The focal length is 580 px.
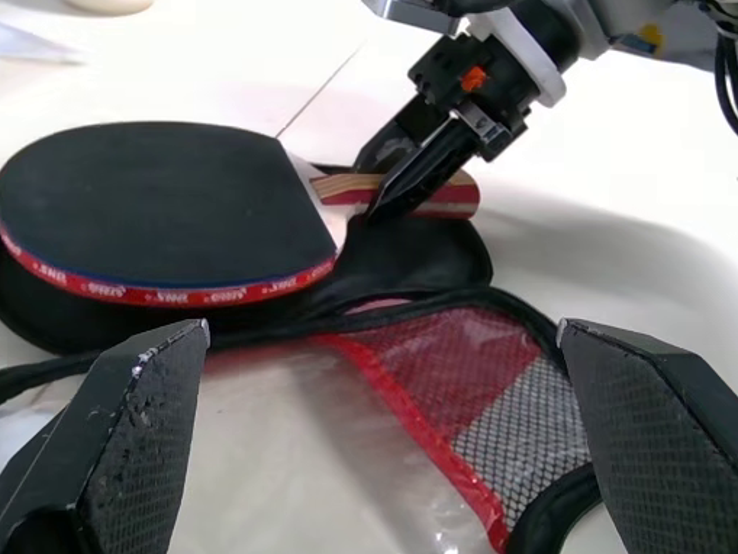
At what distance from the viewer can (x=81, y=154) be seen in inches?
11.06

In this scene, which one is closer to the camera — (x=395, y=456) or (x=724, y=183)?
(x=395, y=456)

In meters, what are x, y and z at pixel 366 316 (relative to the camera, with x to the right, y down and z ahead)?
(-0.002, 0.019, 0.273)

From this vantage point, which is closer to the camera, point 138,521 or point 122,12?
point 138,521

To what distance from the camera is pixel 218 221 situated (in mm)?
262

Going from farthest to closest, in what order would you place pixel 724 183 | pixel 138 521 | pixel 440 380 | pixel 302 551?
pixel 724 183, pixel 440 380, pixel 302 551, pixel 138 521

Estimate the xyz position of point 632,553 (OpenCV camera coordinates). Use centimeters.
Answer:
(3.7, 3.9, 8.1)

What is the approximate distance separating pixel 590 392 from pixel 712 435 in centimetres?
2.9

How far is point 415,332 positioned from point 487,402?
0.05 m

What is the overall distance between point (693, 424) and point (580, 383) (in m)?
0.03

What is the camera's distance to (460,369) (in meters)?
0.27

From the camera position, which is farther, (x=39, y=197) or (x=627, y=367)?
(x=39, y=197)

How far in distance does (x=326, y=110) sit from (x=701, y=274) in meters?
0.29

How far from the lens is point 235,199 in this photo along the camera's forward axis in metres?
0.28

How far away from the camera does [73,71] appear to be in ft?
1.48

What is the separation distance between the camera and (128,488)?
0.06m

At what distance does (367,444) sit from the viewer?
0.24 meters

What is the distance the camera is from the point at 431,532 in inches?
8.53

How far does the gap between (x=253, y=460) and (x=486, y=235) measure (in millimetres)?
210

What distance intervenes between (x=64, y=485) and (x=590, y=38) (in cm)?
29.8

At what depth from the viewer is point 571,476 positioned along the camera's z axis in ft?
0.73

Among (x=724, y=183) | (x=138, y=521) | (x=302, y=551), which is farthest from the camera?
(x=724, y=183)

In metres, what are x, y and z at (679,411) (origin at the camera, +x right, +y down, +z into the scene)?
(0.037, 0.016, 0.070)
